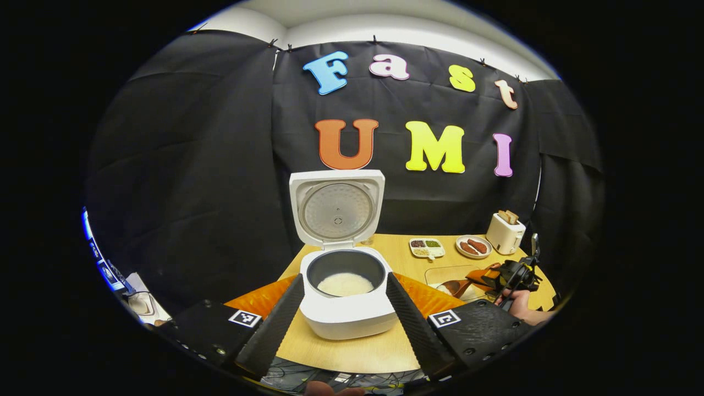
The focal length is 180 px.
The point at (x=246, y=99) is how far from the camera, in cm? roughly 57.3cm
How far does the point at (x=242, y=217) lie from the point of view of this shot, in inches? roughly 27.2in
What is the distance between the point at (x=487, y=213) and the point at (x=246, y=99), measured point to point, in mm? roughly 1413mm
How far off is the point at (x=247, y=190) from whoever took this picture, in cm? roughly 69.8cm
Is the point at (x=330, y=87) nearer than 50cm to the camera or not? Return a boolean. false
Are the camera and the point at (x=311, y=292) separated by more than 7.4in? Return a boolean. true
